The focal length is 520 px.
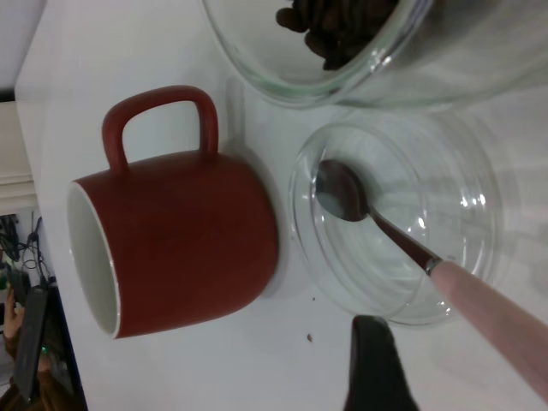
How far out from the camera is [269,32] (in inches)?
5.56

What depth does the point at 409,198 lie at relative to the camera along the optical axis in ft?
0.635

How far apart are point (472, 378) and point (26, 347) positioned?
4.241 feet

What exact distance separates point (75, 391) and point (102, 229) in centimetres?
111.8

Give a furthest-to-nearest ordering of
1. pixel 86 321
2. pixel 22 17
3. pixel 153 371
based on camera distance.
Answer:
pixel 86 321
pixel 22 17
pixel 153 371

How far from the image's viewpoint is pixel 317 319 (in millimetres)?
258

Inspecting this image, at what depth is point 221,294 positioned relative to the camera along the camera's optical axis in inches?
9.94

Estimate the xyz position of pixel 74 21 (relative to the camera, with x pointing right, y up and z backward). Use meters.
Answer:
(-0.180, 0.174, -0.484)

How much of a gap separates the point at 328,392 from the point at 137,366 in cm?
33.1

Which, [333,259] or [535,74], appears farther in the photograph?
[333,259]

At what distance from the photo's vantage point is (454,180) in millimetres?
176

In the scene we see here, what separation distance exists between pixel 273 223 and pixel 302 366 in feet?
0.258

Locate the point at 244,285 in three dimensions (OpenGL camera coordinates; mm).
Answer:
(-12, -38, -259)

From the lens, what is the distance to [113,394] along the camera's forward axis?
652mm

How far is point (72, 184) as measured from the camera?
24.9cm

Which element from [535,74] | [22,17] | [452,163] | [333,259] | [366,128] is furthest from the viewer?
[22,17]

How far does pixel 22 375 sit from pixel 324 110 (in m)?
1.292

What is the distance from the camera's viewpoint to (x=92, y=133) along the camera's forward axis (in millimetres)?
505

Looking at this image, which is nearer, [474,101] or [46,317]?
[474,101]

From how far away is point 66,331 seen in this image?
1196mm

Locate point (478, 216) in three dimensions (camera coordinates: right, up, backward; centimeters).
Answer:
(6.8, -0.2, -17.2)

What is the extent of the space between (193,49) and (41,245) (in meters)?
1.109

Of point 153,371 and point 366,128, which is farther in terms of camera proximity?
point 153,371
